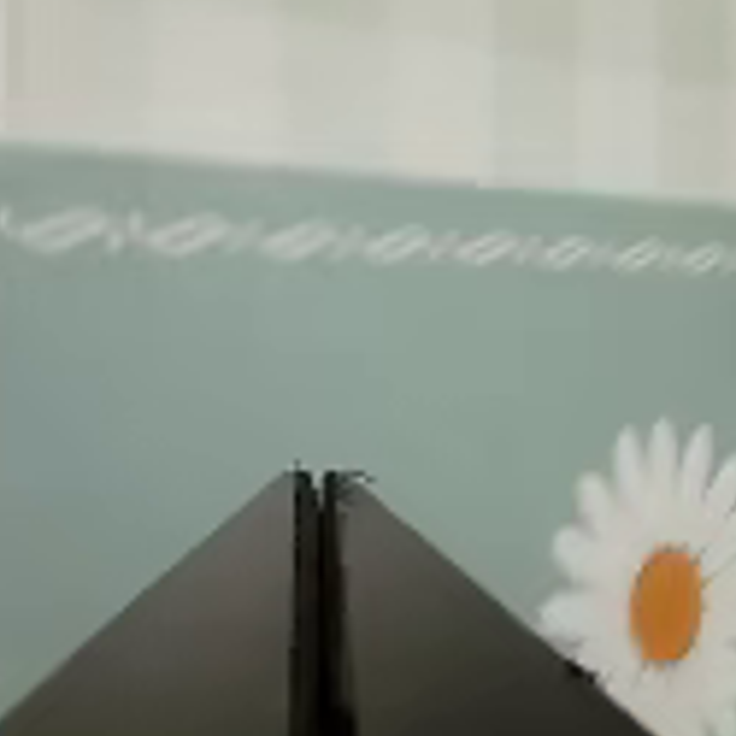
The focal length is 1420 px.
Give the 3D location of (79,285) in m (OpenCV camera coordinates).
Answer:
(-0.069, -0.020, 0.337)

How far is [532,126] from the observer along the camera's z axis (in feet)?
1.434

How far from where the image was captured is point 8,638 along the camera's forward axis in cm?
32.6

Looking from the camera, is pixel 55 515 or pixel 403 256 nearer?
pixel 55 515

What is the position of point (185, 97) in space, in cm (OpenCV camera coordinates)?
(-4.6, -6.9, 35.6)

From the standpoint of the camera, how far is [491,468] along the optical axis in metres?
0.427

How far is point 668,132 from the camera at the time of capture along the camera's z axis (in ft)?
1.577

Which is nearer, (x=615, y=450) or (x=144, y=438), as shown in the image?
(x=144, y=438)

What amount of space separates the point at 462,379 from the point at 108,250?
12.3cm

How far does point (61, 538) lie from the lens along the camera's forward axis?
335mm

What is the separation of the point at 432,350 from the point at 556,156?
0.267 ft

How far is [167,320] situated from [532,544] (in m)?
0.147

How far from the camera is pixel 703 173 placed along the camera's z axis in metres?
0.493

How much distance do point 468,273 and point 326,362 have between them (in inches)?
2.34

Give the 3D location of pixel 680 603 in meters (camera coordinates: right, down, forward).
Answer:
(0.105, 0.079, 0.484)

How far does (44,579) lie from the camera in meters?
0.332

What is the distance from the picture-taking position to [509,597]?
1.417ft

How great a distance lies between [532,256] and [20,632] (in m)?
0.196

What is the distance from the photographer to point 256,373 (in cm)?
37.1

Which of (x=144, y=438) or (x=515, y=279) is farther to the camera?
(x=515, y=279)

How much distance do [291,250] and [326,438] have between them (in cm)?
5.2
